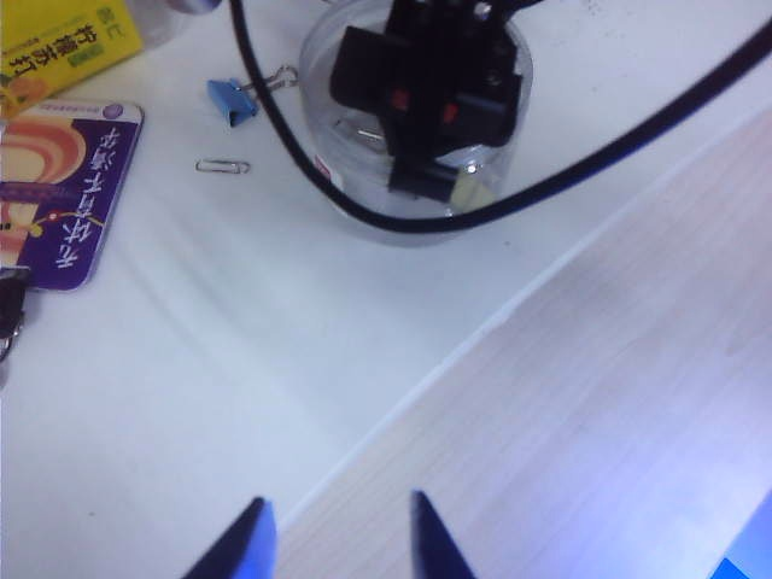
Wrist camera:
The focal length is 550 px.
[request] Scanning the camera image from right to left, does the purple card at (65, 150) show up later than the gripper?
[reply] yes
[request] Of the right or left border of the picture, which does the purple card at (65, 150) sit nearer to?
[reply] left
